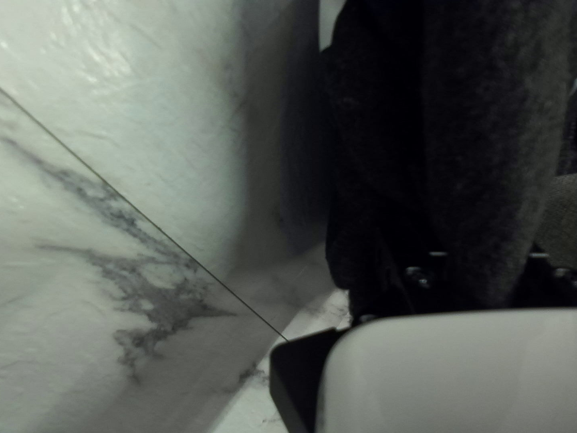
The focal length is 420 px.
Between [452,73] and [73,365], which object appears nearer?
[452,73]

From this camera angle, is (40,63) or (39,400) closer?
(40,63)

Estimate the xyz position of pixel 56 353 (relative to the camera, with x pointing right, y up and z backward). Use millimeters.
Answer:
(-79, -47, -140)

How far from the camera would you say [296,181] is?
0.198 m

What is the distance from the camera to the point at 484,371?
0.070 meters

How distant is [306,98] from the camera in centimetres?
18.0

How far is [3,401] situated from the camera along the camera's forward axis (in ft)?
0.433

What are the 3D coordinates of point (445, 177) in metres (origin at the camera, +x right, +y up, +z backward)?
(0.042, 0.010, -0.116)

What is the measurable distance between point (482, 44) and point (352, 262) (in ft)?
0.306

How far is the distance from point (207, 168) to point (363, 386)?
10.7 centimetres

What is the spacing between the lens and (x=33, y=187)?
0.372 feet

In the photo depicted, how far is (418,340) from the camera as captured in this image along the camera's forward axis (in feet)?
0.248

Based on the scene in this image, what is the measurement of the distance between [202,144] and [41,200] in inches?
2.19

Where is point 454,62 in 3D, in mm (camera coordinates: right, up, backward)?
(40, 37, -103)

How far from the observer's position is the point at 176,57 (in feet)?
0.424

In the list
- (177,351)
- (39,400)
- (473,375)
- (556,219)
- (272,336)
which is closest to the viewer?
(473,375)

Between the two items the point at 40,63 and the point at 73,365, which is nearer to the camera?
the point at 40,63

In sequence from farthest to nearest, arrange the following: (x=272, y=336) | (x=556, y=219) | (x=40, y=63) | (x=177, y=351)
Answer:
(x=556, y=219) > (x=272, y=336) > (x=177, y=351) > (x=40, y=63)

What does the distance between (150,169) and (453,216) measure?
95 millimetres

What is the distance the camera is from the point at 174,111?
136 millimetres

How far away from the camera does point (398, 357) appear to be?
73mm

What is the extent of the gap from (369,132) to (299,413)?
0.280 feet

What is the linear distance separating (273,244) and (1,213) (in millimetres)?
119
